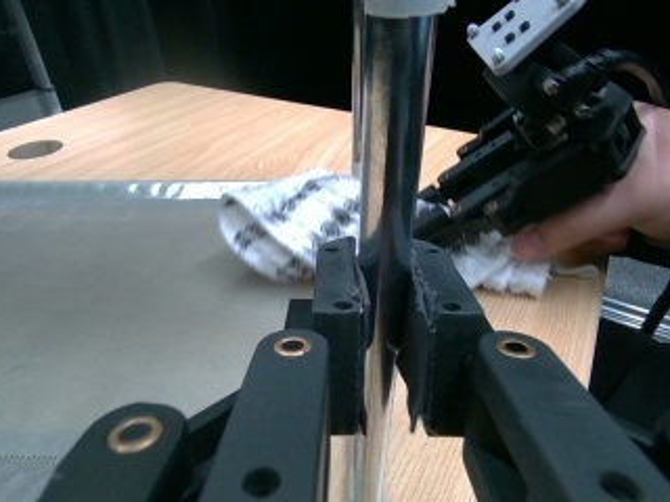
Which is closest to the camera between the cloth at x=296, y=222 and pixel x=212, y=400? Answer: pixel x=212, y=400
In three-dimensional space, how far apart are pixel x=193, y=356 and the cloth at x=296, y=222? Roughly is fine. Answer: 9 centimetres
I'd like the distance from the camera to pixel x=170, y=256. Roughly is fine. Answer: 30 centimetres
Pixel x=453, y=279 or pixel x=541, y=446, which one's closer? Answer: pixel x=541, y=446
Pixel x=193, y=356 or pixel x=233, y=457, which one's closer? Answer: pixel x=233, y=457
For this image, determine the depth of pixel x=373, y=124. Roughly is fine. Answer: 8 centimetres
